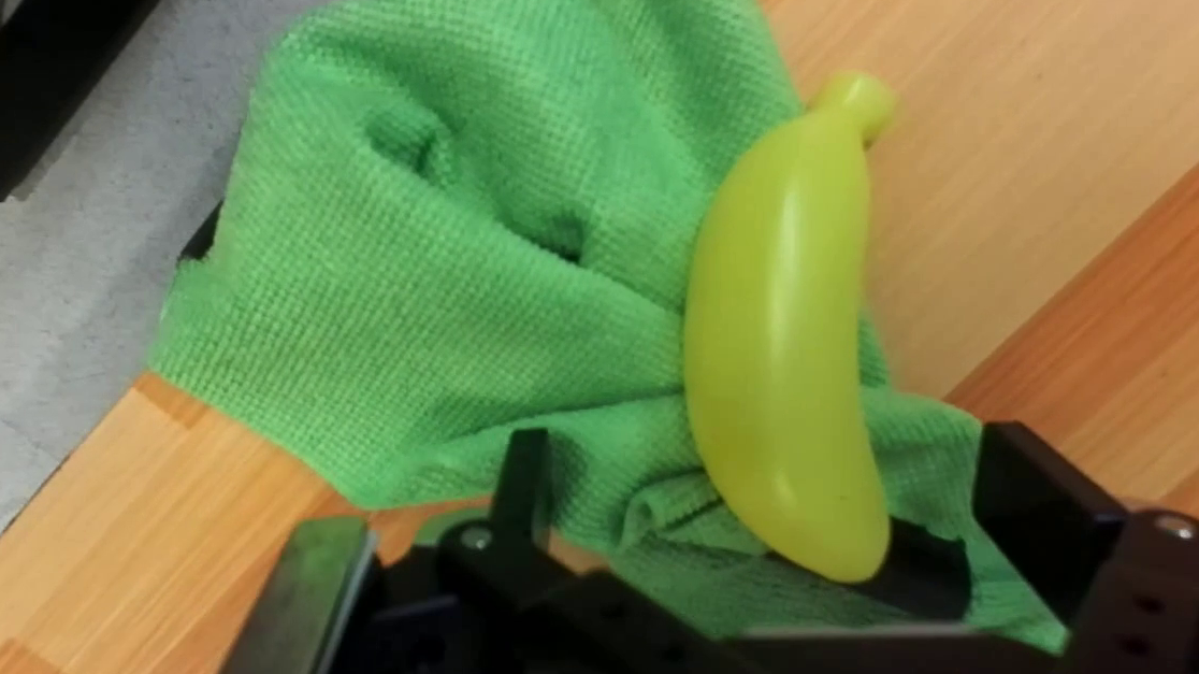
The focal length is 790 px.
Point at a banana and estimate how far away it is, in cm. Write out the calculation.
Pixel: (784, 335)
Endpoints: (786, 558), (789, 120)
Apparent size = √((789 - 786)² + (558 - 120)²) = 438 px
Real size ≈ 8.2 cm
Distance from the camera = focal length × real size / apparent size = 790 × 8.2 / 438 = 14.8 cm
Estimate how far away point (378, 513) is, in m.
0.185
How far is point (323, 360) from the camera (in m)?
0.160
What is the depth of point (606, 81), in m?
0.155
